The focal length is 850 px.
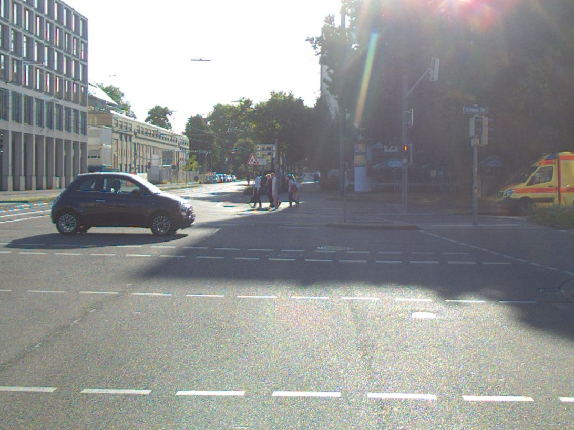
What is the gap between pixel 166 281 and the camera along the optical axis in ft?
42.3

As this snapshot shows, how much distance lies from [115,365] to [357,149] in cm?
5976

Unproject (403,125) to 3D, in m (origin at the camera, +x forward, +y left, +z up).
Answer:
(40.28, -5.61, 4.07)

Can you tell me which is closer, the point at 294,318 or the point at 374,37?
the point at 294,318

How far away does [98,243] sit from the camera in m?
19.3

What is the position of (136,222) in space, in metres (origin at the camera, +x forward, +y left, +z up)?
(21.36, 3.73, -0.18)

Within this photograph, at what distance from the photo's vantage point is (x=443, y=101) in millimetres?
43844

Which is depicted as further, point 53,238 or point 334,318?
point 53,238

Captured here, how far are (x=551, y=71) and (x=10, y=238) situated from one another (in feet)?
95.9

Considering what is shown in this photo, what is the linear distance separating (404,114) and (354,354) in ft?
110

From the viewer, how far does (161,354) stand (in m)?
7.60

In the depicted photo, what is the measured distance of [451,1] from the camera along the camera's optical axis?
44856mm

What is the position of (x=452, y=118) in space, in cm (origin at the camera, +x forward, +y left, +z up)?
(4295, -846, 472)

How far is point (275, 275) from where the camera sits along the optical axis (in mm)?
13837

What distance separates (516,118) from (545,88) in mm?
2801

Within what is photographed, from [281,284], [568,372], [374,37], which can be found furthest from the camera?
[374,37]

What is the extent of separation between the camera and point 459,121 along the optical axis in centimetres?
4324

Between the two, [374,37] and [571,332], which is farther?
[374,37]

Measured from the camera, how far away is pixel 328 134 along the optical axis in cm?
7264

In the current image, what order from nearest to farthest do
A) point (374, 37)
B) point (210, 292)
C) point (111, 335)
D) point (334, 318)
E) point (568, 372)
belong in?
point (568, 372)
point (111, 335)
point (334, 318)
point (210, 292)
point (374, 37)

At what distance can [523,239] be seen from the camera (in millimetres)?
20880

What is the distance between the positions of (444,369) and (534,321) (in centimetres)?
298

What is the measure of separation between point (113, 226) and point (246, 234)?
333 cm
